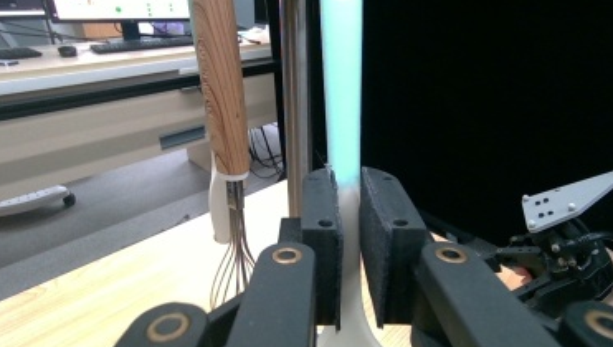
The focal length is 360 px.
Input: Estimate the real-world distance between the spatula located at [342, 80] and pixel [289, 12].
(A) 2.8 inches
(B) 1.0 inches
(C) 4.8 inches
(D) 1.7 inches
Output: C
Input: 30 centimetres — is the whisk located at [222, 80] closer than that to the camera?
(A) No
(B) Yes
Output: B
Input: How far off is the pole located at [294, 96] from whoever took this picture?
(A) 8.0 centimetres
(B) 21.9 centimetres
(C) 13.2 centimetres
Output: B
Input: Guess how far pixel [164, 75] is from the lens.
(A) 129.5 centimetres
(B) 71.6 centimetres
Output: A
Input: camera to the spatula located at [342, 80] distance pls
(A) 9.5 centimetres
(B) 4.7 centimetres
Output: A
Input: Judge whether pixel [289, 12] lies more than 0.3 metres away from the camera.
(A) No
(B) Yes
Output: A
